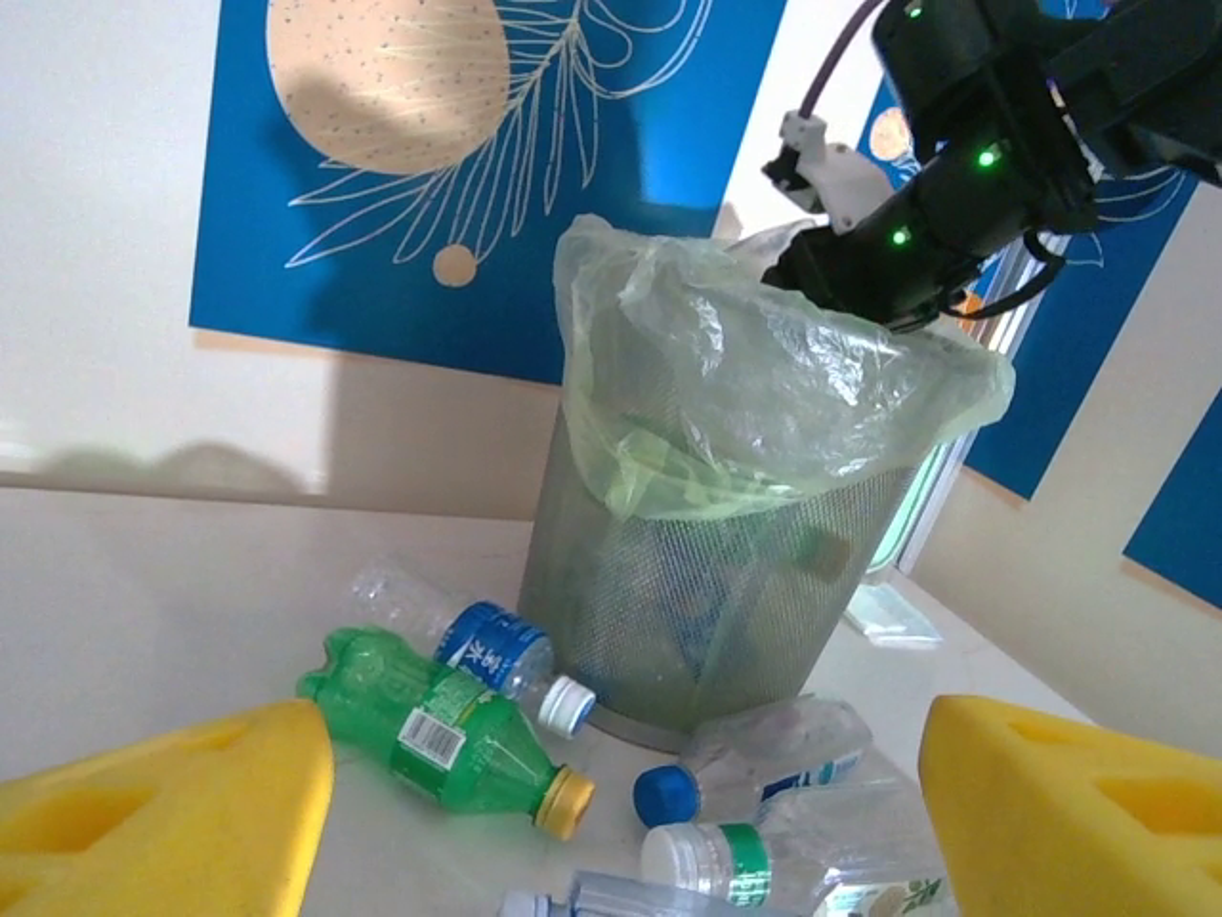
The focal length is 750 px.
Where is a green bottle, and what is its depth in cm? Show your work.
Location: (411, 717)
Endpoints: (328, 659), (579, 818)
Size in the image = sqrt((579 - 328)^2 + (818 - 659)^2) = 297 px
Actual size ≈ 15.2 cm
Depth = focal length * actual size / size in the image = 750 * 15.2 / 297 = 38.4 cm
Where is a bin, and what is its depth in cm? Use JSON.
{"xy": [669, 612], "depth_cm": 43.4}
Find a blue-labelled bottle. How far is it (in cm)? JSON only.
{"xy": [493, 652], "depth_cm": 42.0}
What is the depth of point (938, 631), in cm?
73.6
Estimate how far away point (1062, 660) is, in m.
0.772
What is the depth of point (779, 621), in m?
0.443
